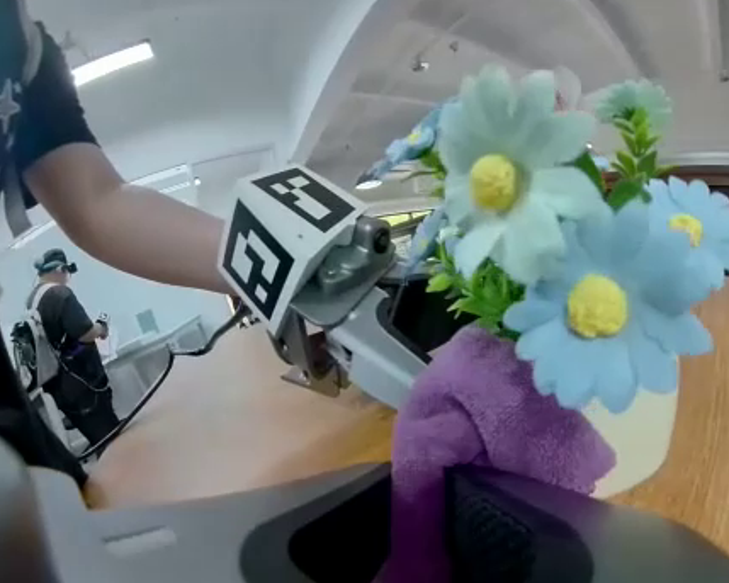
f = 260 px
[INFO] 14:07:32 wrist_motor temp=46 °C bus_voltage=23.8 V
### Seen from the camera, which is farther off, pixel (x=393, y=345) or the purple cloth near (x=430, y=434)?
As for pixel (x=393, y=345) and the purple cloth near (x=430, y=434), the farther away is pixel (x=393, y=345).

### How much depth separates pixel (x=446, y=568) from pixel (x=306, y=458)? In meters, please.
The front-to-back separation from pixel (x=446, y=568) back to pixel (x=306, y=458) is 0.105 meters.

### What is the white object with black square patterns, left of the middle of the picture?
A cube with fiducial markers

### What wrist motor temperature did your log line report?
The log line reported a wrist motor temperature of 46 °C.

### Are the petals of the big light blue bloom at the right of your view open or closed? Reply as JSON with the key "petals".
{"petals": "open"}

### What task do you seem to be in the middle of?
I seem to be wiping a vase of flowers with a purple cloth.

